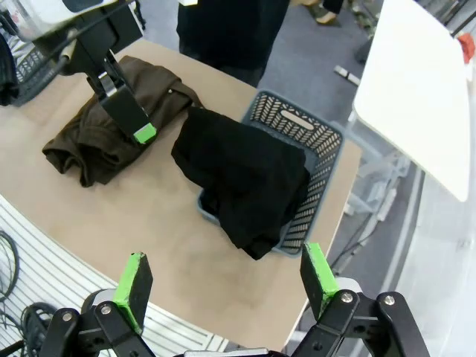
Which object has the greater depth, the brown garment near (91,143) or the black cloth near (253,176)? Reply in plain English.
The brown garment is deeper.

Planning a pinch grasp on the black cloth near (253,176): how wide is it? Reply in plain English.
173 mm

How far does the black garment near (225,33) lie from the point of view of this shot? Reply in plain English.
I'd estimate 685 mm.

